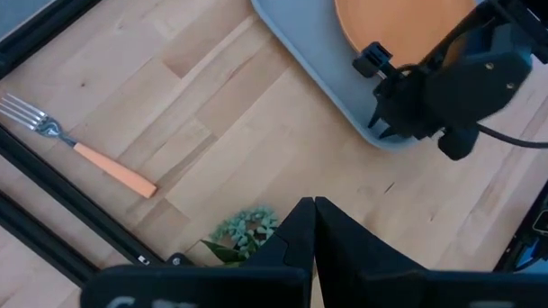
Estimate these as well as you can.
What's the depth of the fork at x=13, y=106 in this frame?
(A) 0.350 m
(B) 0.186 m
Answer: (A) 0.350 m
For alignment with the fork, is a left correction of the hand required?
(A) Yes
(B) No
Answer: (A) Yes
